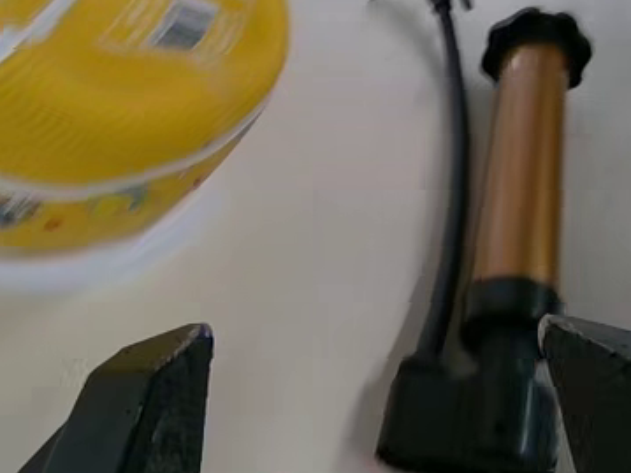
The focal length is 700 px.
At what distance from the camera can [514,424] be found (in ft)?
0.56

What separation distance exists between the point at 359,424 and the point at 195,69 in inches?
4.16

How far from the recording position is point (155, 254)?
9.12 inches

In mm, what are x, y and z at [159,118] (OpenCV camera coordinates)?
(-39, -29, 176)

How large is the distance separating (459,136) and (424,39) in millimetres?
73

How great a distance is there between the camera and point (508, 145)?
244mm

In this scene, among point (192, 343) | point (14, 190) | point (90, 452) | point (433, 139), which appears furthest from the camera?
point (433, 139)

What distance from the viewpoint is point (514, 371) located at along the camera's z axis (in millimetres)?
181

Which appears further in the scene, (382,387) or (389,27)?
(389,27)

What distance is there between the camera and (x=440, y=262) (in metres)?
0.23

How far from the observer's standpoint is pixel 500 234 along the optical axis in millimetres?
216

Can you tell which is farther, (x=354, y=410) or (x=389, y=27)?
(x=389, y=27)

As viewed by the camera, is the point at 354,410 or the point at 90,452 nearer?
the point at 90,452

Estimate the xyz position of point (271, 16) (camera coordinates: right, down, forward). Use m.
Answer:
(-0.013, -0.063, 0.203)

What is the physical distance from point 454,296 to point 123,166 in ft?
0.36

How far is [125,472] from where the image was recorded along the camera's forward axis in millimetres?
61

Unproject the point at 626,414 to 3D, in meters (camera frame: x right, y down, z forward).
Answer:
(0.034, 0.019, 0.075)

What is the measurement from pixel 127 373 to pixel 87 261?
0.535ft

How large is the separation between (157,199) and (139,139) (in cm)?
3.4

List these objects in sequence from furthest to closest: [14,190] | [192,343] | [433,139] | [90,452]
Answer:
[433,139], [14,190], [192,343], [90,452]

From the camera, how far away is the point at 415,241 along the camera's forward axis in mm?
241

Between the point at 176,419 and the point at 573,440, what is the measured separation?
5.2 centimetres

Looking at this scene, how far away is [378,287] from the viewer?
0.744 feet
